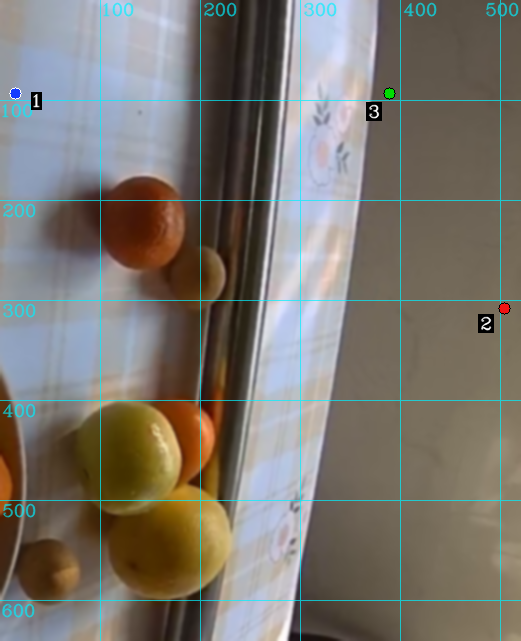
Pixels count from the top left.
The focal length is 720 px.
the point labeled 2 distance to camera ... 1387 mm
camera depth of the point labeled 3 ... 1460 mm
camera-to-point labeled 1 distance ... 241 mm
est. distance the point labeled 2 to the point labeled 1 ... 1284 mm
